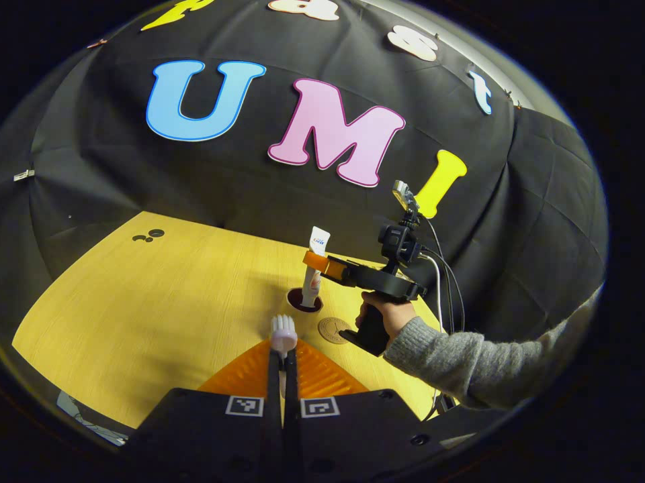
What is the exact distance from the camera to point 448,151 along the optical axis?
626 millimetres

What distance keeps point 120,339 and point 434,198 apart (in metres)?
1.010

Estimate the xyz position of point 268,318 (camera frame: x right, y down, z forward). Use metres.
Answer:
(-0.114, 0.193, 0.434)

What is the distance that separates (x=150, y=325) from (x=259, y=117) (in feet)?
2.049

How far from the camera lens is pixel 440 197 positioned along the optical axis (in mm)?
733

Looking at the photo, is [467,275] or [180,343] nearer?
[180,343]

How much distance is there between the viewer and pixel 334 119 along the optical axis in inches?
20.64

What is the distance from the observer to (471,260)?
860 mm

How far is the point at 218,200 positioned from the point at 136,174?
1.027ft

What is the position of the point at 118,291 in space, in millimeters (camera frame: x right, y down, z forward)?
(-420, 120, 287)

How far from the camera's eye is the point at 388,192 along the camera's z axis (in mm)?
703

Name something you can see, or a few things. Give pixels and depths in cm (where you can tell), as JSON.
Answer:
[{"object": "black cloth wall", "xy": [234, 182], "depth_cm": 58.9}, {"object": "toothbrush", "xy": [282, 333], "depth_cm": 11.2}, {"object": "pale wooden desktop", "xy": [145, 315], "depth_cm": 28.4}, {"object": "round brown coaster", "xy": [334, 330]}, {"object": "upright toothpaste", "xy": [312, 286]}, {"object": "grey knit sleeve", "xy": [462, 363]}]

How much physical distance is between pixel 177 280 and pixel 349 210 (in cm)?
57.6

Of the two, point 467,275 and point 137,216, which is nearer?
point 137,216

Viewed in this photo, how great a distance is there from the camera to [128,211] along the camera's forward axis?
522 mm

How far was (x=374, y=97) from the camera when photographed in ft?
1.624

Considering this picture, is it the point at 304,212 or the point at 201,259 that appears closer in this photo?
the point at 201,259

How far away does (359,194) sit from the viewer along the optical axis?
693 mm
